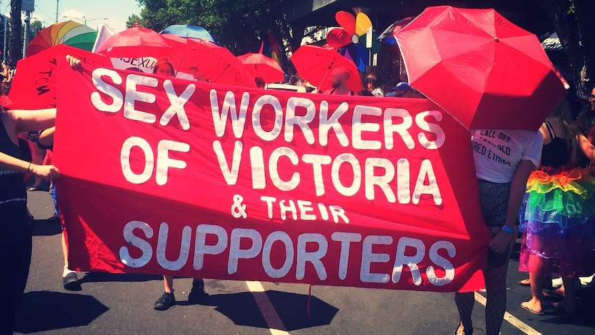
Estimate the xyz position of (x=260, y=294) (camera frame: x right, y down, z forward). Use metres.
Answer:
(-0.35, 1.20, 4.83)

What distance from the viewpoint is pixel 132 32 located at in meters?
6.66

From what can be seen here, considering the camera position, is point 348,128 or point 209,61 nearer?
point 348,128

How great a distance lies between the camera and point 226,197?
3295 mm

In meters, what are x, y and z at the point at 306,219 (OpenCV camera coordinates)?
(0.06, 0.34, 3.31)

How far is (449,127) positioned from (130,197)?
2114 millimetres

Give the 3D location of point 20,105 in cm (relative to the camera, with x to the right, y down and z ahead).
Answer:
(-231, -52, 427)

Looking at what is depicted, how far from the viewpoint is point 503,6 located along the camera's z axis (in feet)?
60.8

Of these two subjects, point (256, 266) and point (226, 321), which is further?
point (226, 321)

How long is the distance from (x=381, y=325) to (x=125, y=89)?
273 centimetres

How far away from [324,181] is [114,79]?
1.54 meters

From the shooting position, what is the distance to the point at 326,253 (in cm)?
333

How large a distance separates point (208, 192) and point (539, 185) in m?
3.09

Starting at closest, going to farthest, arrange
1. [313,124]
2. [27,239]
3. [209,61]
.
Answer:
1. [27,239]
2. [313,124]
3. [209,61]

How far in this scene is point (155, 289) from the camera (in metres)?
4.86

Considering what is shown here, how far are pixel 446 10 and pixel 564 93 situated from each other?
2.96 feet

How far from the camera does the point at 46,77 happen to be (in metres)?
4.43

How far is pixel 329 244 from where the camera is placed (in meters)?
3.32

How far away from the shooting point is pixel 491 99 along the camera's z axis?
2.89 metres

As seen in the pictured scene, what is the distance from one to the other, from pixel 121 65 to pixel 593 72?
25.6ft

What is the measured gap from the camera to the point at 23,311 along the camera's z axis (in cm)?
422

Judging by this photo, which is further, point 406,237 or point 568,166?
point 568,166

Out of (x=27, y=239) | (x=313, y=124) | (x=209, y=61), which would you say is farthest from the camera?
(x=209, y=61)
